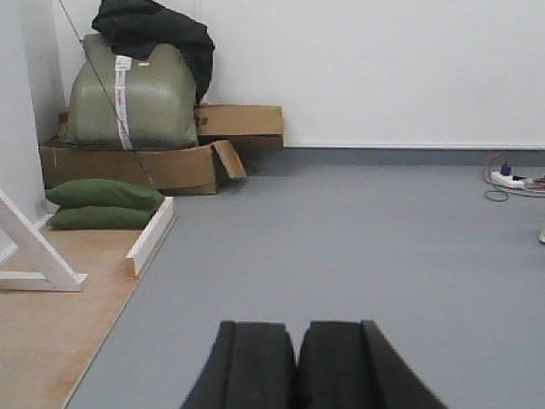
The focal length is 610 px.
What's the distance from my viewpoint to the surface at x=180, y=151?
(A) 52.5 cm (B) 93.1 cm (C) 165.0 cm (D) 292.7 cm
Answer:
D
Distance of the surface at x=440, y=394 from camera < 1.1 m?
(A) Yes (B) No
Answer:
B
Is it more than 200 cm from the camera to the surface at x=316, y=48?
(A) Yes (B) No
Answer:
A
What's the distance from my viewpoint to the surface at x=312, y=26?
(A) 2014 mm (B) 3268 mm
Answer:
B
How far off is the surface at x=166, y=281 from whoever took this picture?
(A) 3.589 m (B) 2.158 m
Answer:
B
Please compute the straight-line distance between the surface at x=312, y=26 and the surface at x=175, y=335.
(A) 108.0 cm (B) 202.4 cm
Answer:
B
